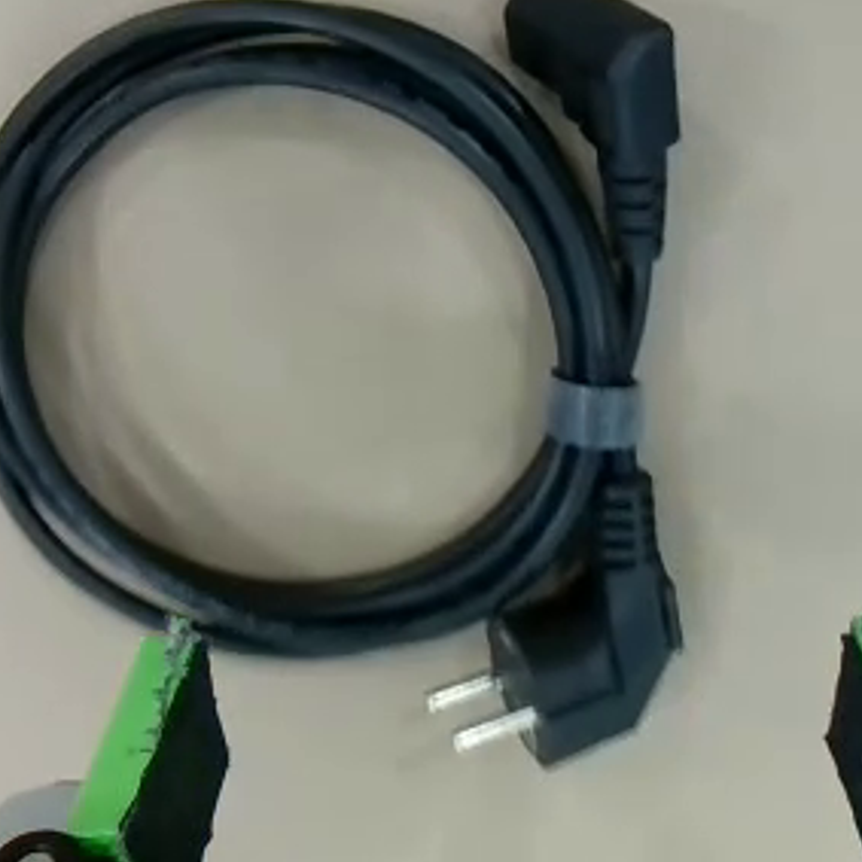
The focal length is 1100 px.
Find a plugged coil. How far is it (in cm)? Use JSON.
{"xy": [592, 415], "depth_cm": 22.1}
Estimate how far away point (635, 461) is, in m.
0.232
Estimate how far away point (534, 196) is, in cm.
21.8
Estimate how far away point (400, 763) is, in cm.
26.5
